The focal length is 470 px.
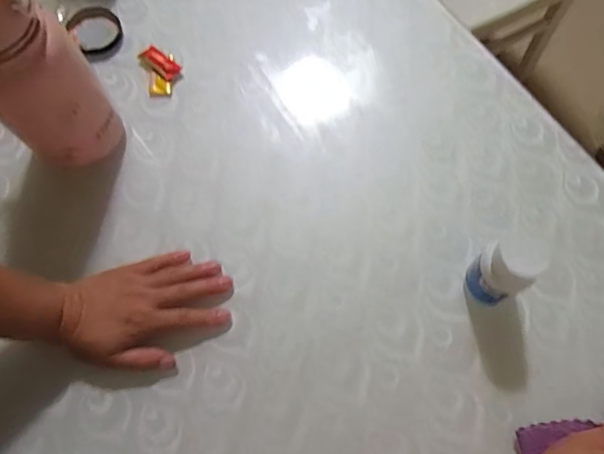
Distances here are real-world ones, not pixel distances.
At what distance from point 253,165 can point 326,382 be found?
10.13 inches

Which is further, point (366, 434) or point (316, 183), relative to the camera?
point (316, 183)

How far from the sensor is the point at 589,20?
123.3 cm

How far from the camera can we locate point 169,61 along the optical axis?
606mm

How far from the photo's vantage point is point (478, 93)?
56.7 centimetres

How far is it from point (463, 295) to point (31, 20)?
1.501 feet

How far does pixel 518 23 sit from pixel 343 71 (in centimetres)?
82.5

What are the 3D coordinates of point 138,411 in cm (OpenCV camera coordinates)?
(-15.3, 17.7, 46.1)

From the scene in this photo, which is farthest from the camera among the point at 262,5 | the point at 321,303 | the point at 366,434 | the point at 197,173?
the point at 262,5

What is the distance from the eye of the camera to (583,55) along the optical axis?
1292mm

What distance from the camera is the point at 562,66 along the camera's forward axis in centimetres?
133.1

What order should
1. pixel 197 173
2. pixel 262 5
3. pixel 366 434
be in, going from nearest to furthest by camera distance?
pixel 366 434 → pixel 197 173 → pixel 262 5

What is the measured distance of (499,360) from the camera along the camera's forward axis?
45.3 centimetres

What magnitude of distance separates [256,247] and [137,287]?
0.12 meters

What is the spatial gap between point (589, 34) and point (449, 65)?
0.97 m

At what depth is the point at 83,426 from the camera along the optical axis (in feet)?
1.50

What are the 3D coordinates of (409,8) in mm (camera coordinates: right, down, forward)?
(144, -288, 625)

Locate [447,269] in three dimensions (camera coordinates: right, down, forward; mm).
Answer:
(158, 47, 490)

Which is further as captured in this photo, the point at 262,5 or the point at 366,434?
the point at 262,5

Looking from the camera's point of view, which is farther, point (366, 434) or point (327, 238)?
point (327, 238)

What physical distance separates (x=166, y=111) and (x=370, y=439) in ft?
1.43

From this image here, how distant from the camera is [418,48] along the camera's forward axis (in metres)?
0.60

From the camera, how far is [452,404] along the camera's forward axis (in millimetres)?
444
